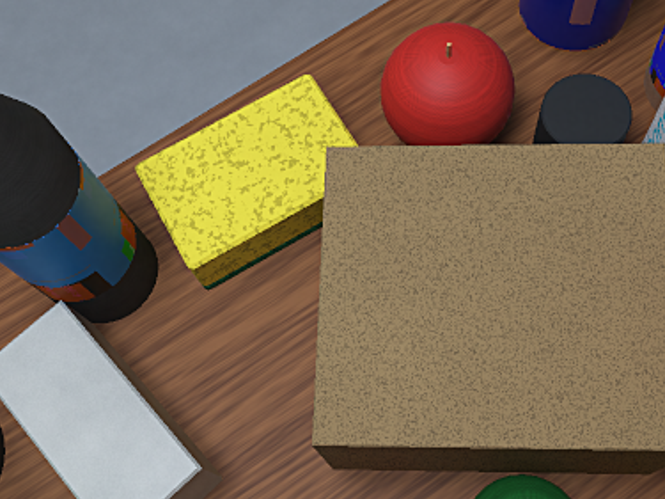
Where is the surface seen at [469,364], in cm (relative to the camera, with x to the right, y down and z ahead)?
(5.9, 5.0, 35.8)

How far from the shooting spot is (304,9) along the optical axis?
149.3 centimetres

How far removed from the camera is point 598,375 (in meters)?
0.351

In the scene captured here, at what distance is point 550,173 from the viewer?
387 millimetres

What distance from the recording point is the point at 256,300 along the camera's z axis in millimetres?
471

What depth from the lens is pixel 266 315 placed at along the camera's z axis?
467mm

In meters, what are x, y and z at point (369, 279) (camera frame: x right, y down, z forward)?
(0.017, 0.014, 0.377)

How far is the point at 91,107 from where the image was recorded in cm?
146.4

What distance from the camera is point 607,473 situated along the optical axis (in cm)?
41.3

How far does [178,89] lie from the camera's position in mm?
1459

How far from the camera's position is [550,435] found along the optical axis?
13.54 inches
